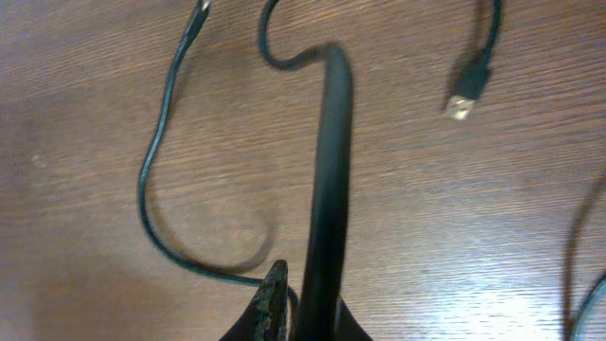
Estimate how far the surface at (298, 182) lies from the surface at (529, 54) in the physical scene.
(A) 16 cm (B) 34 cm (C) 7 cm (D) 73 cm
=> (A)
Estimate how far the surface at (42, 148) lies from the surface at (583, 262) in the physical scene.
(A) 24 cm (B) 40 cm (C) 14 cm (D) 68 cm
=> (B)
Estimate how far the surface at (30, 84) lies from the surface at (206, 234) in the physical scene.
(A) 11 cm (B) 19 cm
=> (B)
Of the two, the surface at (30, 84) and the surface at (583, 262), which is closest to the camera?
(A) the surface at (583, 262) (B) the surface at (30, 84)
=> (A)
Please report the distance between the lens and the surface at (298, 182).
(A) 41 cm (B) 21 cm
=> (B)
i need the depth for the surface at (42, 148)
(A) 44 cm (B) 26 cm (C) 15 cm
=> (B)
